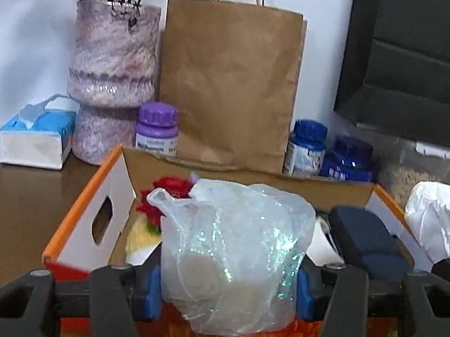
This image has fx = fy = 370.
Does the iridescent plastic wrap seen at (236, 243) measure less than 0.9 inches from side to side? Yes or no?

No

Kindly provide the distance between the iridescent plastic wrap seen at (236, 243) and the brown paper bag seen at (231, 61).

The actual distance between the iridescent plastic wrap seen at (236, 243) and the brown paper bag seen at (231, 61) is close to 17.0 inches.

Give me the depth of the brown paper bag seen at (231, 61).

The scene depth at the brown paper bag seen at (231, 61) is 20.2 inches.

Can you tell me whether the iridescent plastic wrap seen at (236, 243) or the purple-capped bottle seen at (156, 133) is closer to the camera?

Of the iridescent plastic wrap seen at (236, 243) and the purple-capped bottle seen at (156, 133), the camera is closer to the iridescent plastic wrap.

